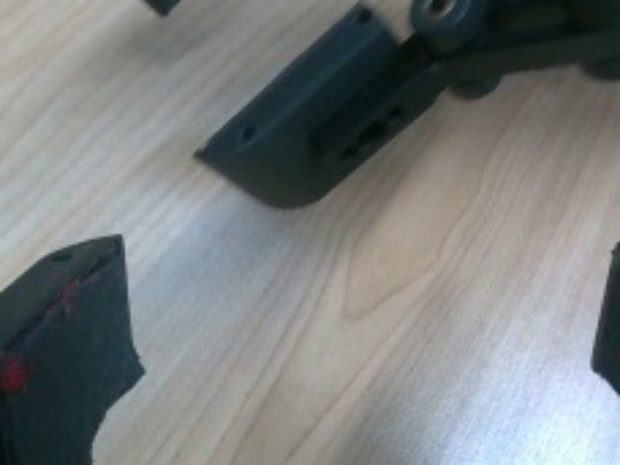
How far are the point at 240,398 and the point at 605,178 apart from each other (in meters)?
0.138

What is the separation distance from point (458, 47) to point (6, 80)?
154 millimetres

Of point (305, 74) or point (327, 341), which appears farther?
point (327, 341)

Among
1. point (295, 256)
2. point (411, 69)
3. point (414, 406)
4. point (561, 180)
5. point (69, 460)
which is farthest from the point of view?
point (561, 180)

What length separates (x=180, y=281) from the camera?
6.04 inches

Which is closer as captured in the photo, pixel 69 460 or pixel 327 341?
pixel 69 460

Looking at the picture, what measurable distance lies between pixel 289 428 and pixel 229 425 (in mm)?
14

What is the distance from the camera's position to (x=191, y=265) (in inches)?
6.16

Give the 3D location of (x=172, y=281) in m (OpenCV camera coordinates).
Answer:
(-0.036, 0.013, 0.153)

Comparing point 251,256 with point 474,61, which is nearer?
point 474,61

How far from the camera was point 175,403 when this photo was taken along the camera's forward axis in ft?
0.443

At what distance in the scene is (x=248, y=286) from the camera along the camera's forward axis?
155 millimetres

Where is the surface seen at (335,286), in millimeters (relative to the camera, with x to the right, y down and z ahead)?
(7, 15, 158)

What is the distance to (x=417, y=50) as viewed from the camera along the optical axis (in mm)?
95

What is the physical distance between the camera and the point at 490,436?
14.0 cm

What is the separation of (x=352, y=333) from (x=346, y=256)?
23mm

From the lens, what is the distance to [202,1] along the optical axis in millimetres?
220

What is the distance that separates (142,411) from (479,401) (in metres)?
0.081

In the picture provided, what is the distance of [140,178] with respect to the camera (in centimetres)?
17.1

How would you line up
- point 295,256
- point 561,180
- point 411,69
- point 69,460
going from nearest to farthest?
point 69,460 < point 411,69 < point 295,256 < point 561,180

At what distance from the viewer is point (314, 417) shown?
0.451ft

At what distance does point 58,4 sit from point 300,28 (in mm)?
86

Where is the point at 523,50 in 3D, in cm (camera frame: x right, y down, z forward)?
(3.2, -2.7, 8.9)
